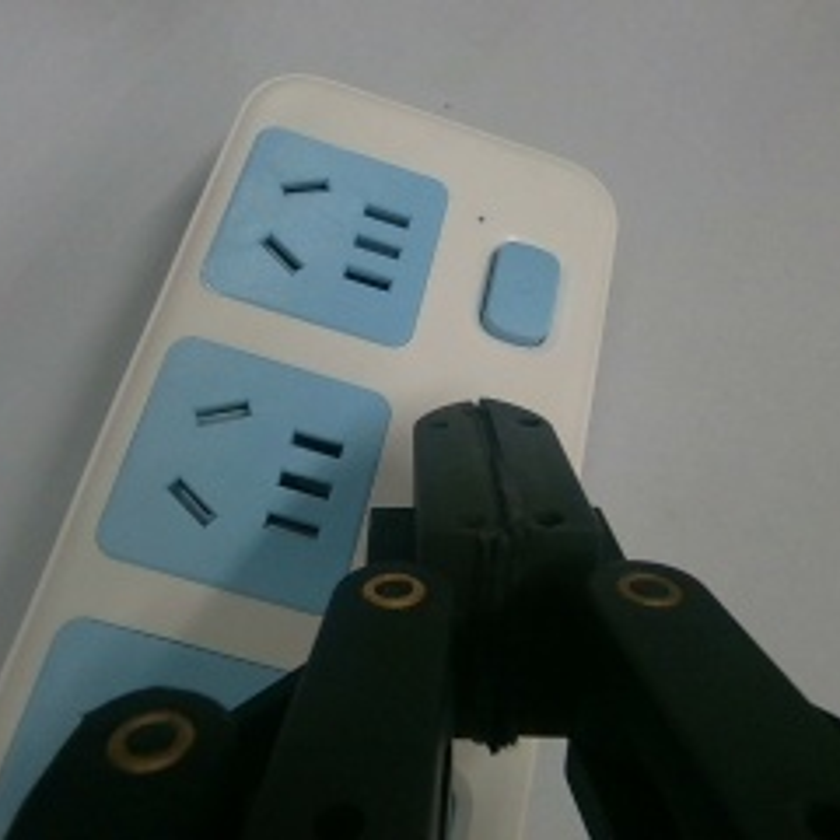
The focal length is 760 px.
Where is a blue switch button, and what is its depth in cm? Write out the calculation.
Position in the image: (516, 316)
Endpoints: (487, 285), (555, 302)
Size in the image = √((555 - 487)² + (302 - 285)²) = 70 px
Physical size ≈ 1.2 cm
Distance = focal length · physical size / size in the image = 760 · 1.2 / 70 = 13.0 cm
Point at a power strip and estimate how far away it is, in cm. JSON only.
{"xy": [393, 271], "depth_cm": 12.4}
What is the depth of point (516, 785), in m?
0.082
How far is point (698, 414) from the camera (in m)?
0.159
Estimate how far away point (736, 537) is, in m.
0.150
